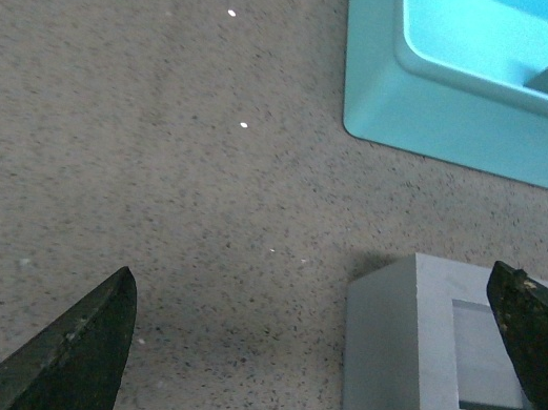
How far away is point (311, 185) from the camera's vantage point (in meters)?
0.304

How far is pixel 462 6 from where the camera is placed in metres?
0.437

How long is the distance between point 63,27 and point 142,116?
90mm

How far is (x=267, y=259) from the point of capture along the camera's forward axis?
0.894ft

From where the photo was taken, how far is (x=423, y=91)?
0.262m

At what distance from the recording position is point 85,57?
29.2 cm

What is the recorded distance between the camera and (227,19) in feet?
1.125

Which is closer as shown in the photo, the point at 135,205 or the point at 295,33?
the point at 135,205

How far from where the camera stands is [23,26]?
11.31 inches

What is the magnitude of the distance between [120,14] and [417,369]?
12.24 inches

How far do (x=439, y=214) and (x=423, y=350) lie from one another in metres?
0.158

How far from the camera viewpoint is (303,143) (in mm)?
316

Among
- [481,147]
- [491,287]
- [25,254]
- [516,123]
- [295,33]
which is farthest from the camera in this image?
[295,33]

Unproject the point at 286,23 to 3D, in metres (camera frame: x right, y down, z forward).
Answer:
(0.011, -0.156, 0.360)

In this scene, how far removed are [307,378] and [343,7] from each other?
12.64 inches

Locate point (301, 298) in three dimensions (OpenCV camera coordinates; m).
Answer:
(0.017, 0.059, 0.269)

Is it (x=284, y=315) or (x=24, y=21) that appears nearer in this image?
(x=284, y=315)

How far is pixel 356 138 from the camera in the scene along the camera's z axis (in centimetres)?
33.2

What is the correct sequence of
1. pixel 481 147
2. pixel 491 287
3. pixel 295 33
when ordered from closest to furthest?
pixel 491 287, pixel 481 147, pixel 295 33

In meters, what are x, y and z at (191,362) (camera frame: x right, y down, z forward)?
(-0.046, 0.089, 0.236)

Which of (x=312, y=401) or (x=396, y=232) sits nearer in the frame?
(x=312, y=401)

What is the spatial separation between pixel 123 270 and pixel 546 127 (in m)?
0.288

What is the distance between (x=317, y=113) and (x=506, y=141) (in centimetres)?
13.8
